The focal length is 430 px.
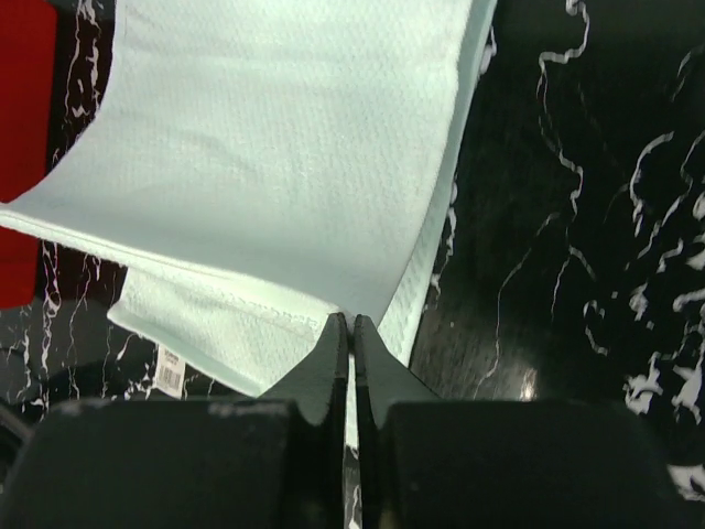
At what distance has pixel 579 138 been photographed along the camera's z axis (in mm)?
183

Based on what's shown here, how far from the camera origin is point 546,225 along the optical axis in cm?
19.2

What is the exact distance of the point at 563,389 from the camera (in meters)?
0.194

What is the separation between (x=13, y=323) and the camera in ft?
1.405

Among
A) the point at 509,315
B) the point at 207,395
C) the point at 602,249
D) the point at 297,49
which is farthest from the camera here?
the point at 207,395

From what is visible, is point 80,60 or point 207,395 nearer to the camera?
point 207,395

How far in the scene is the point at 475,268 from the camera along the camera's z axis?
209 millimetres

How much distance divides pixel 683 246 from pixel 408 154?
0.407 ft

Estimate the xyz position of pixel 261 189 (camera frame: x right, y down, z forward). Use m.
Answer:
(-0.055, -0.046, 0.249)

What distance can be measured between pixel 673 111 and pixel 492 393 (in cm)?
14.2

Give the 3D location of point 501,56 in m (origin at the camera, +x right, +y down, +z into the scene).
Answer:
(0.066, -0.097, 0.196)

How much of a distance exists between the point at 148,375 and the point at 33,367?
0.176 meters

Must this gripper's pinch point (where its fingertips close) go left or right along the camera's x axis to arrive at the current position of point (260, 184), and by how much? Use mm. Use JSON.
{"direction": "left", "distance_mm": 54}

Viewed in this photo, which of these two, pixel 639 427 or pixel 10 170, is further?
pixel 10 170

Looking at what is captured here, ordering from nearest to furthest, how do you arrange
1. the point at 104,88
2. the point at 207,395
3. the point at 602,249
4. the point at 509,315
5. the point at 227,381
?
the point at 602,249, the point at 509,315, the point at 227,381, the point at 207,395, the point at 104,88

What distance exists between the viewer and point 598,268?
18.4 cm

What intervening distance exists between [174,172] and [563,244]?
0.225m

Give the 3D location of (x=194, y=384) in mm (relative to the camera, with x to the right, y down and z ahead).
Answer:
(-117, 83, 309)

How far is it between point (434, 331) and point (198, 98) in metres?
0.204

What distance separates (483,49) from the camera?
199 mm

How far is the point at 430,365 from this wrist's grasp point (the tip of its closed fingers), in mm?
89

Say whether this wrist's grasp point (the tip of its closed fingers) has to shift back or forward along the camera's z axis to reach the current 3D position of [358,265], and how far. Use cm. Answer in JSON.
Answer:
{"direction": "forward", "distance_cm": 7.4}

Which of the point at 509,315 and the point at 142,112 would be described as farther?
the point at 142,112

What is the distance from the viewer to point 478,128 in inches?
8.00

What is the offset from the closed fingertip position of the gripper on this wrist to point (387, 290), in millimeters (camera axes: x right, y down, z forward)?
(17, -9, 63)

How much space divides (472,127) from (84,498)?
0.680ft

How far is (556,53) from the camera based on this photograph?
0.608ft
